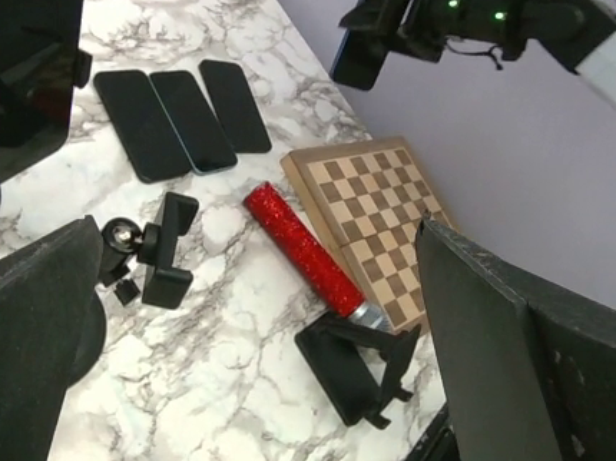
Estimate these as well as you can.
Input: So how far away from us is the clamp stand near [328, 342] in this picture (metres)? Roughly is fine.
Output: The camera is 0.64 metres from the clamp stand near [328, 342].
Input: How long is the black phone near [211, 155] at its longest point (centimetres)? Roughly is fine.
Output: Best guess, 14 centimetres.
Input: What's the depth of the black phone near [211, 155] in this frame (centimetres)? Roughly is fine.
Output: 69 centimetres or so.
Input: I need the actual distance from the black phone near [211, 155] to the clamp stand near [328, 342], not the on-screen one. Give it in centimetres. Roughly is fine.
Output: It comes to 26 centimetres.
